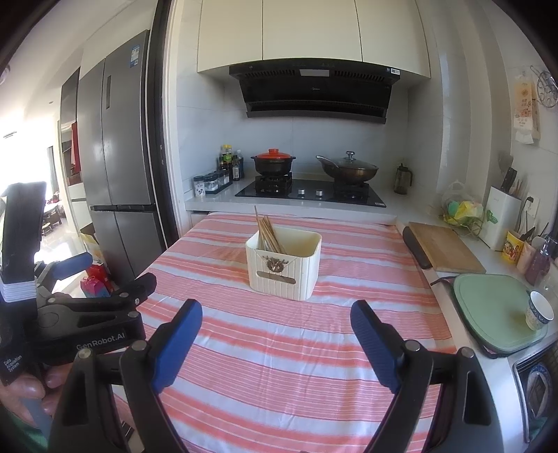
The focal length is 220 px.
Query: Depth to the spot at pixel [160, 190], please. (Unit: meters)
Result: 0.943 meters
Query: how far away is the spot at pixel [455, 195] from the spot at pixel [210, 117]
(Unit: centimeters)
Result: 141.9 centimeters
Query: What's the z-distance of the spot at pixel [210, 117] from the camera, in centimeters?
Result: 113.0 centimeters
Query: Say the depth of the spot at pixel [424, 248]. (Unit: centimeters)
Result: 56.2 centimeters
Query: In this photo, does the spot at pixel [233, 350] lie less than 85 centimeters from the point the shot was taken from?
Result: Yep
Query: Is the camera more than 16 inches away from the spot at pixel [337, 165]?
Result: Yep
